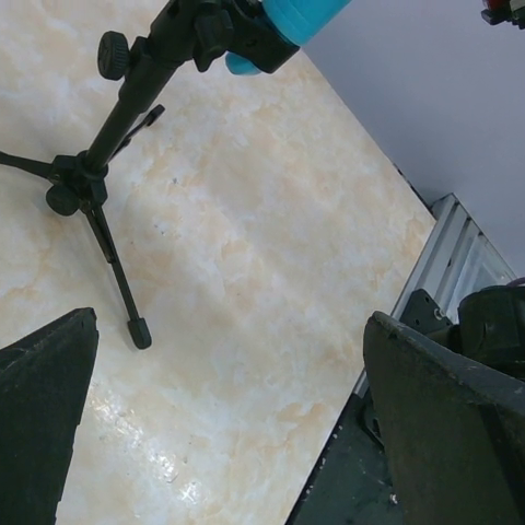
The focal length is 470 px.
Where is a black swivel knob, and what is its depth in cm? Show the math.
Pixel: (113, 46)
Opposite edges: (113, 32), (113, 80)
Size in the image = 80 - 32 = 48 px
Actual size ~ 2.2 cm
Distance from the camera = focal length * actual size / size in the image = 470 * 2.2 / 48 = 21.5 cm
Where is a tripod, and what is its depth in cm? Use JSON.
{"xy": [199, 27], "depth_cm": 20.3}
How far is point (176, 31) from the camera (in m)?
0.210
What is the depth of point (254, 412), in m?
0.371
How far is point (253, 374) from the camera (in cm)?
38.3
